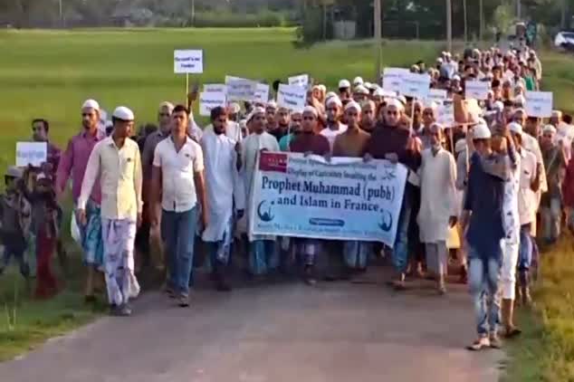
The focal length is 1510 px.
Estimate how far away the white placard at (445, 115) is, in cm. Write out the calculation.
Edges: (446, 100), (446, 127)
True size ≈ 30.3 cm
Size in the image = 127 - 100 = 27 px
Depth = focal length × true size / size in the image = 1510 × 30.3 / 27 = 1694.6 cm
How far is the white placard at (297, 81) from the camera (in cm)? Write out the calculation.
Edges: (287, 80), (309, 80)
True size ≈ 28.7 cm
Size in the image = 309 - 287 = 22 px
Depth = focal length × true size / size in the image = 1510 × 28.7 / 22 = 1969.9 cm
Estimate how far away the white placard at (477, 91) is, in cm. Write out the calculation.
Edges: (465, 87), (490, 87)
True size ≈ 35.7 cm
Size in the image = 490 - 465 = 25 px
Depth = focal length × true size / size in the image = 1510 × 35.7 / 25 = 2156.3 cm
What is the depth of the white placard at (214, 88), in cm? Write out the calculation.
Edges: (202, 87), (227, 88)
True size ≈ 30.7 cm
Size in the image = √((227 - 202)² + (88 - 87)²) = 25 px
Depth = focal length × true size / size in the image = 1510 × 30.7 / 25 = 1854.3 cm
